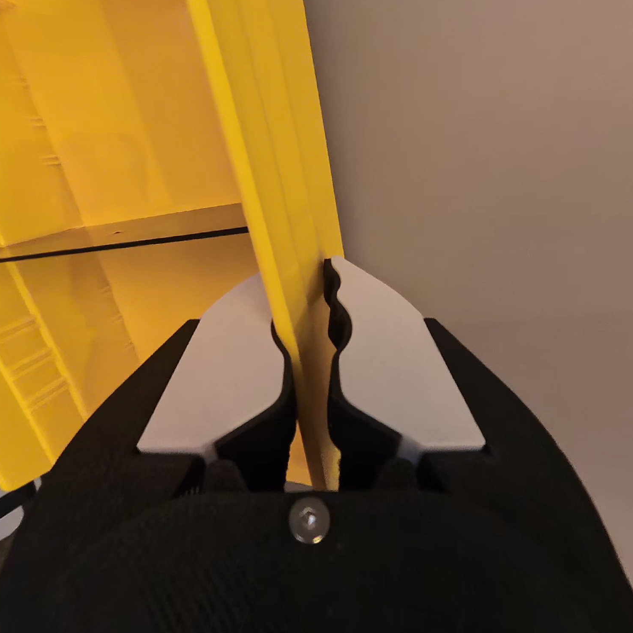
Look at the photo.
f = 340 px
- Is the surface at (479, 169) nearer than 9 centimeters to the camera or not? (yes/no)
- no
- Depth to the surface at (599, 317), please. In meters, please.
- about 0.147 meters
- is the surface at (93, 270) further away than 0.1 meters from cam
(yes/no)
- yes
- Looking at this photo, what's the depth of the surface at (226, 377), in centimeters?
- about 8.0 centimeters
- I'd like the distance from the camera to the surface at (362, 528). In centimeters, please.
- about 5.3 centimeters
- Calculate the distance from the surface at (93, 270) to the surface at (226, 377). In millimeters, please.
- about 195 millimeters
